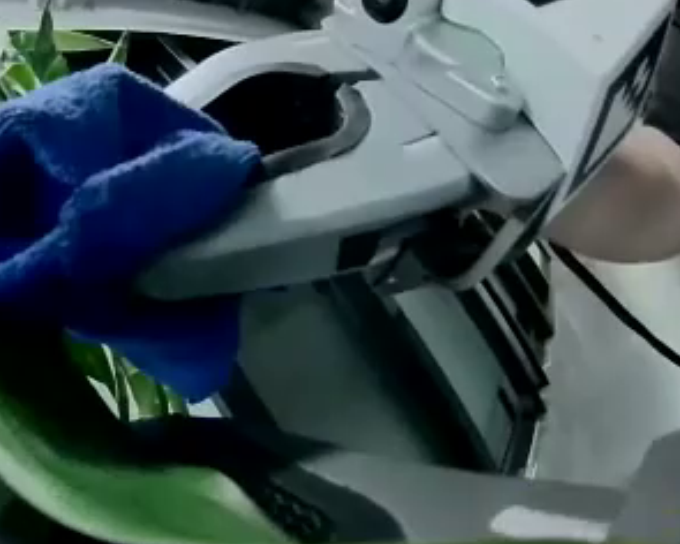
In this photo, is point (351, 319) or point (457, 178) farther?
point (351, 319)

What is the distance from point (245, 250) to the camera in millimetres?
103

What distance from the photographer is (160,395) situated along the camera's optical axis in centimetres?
22.0

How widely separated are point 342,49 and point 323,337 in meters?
1.034

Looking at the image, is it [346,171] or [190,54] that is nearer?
[346,171]

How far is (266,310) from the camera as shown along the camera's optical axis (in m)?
1.007

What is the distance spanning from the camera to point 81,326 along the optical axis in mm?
75

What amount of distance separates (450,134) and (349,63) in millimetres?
49

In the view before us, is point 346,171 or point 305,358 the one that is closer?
point 346,171

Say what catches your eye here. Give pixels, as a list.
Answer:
- cloth (56, 208)

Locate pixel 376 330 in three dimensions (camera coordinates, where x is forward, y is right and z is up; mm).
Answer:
(1302, 133, -205)

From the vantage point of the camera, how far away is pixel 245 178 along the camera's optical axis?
0.332 ft

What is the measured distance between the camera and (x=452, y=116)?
12.7 cm

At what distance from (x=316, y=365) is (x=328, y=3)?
2860mm

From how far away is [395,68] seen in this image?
131 millimetres

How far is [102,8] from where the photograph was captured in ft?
3.797

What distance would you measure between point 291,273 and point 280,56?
0.291 feet

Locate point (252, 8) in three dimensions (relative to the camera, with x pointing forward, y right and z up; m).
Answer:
(2.266, -0.499, 2.047)
